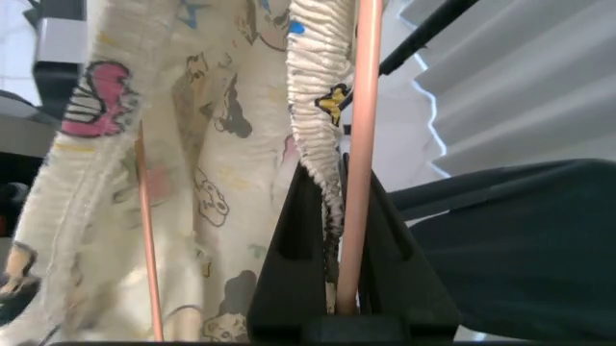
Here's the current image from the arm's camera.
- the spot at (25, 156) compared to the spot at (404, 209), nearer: spot at (25, 156)
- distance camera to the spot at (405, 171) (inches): 53.7
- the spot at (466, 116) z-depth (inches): 52.1
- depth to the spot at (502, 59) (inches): 46.6
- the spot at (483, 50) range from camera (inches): 48.7
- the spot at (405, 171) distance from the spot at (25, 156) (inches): 50.9
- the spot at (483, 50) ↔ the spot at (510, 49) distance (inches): 4.1
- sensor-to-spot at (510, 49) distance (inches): 45.4
